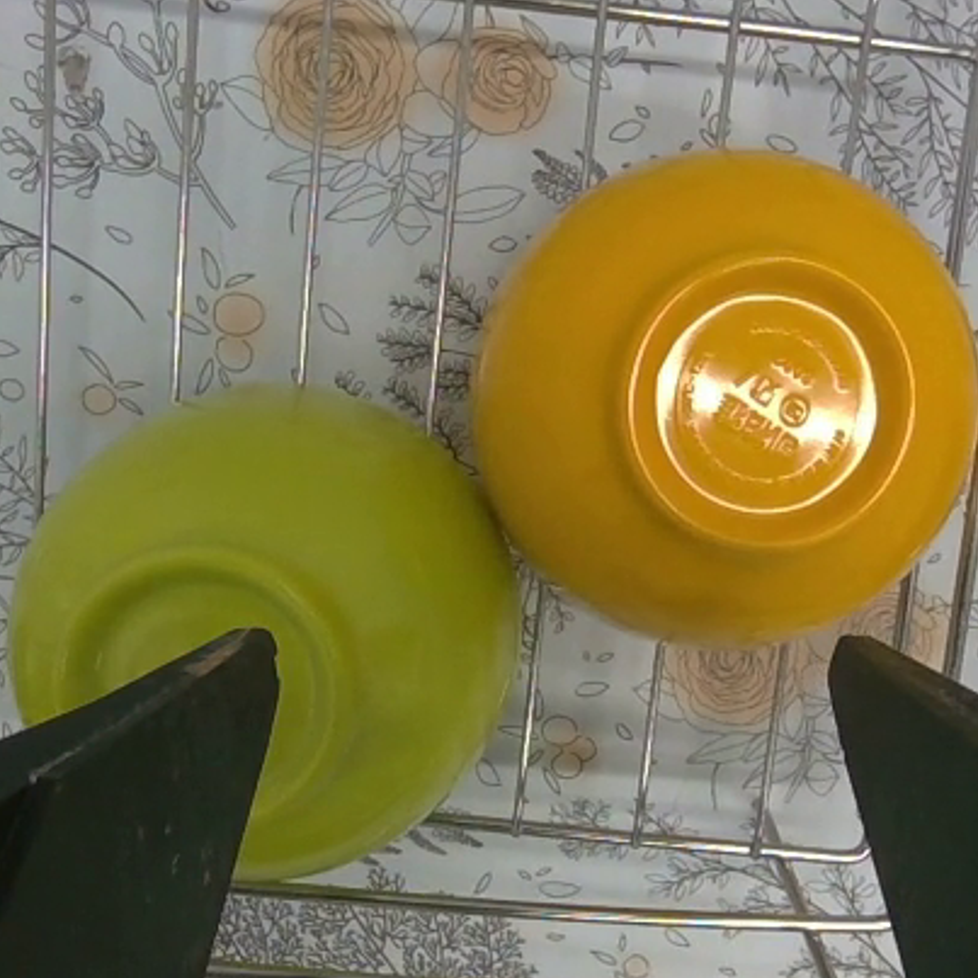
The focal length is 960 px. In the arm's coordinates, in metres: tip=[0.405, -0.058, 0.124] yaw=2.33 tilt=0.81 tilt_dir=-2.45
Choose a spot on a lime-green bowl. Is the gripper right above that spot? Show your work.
Lime-green bowl: pixel (292, 510)
Spot straight below the gripper: (532, 584)
Offset right in the picture ~ -0.046 m
Offset up in the picture ~ 0.021 m
Picture right, in the arm's axes = (cos(yaw), sin(yaw)) = (cos(2.33), sin(2.33)) = (-0.688, 0.725)
Picture up, in the arm's axes = (-sin(yaw), cos(yaw)) = (-0.725, -0.688)
Move = offset right * picture right + offset up * picture up = -0.046 * (-0.688, 0.725) + 0.021 * (-0.725, -0.688) = (0.016, -0.048) m
Goal = tip + move = (0.405, -0.058) + (0.016, -0.048) = (0.421, -0.106) m
Distance to move = sqrt(0.016**2 + (-0.048)**2) = 0.051 m
Lined up (within 0.02 m)? 0.051 >= 0.02, so no
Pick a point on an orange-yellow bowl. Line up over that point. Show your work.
Orange-yellow bowl: pixel (729, 387)
Spot straight below the gripper: (532, 584)
Offset right in the picture ~ 0.031 m
Offset up in the picture ~ 0.043 m
Picture right, in the arm's axes = (cos(yaw), sin(yaw)) = (cos(2.33), sin(2.33)) = (-0.688, 0.725)
Picture up, in the arm's axes = (-sin(yaw), cos(yaw)) = (-0.725, -0.688)
Move = offset right * picture right + offset up * picture up = 0.031 * (-0.688, 0.725) + 0.043 * (-0.725, -0.688) = (-0.053, -0.007) m
Goal = tip + move = (0.405, -0.058) + (-0.053, -0.007) = (0.352, -0.065) m
Distance to move = sqrt((-0.053)**2 + (-0.007)**2) = 0.053 m
Lined up before the move (within 0.02 m)? 0.053 >= 0.02, so no
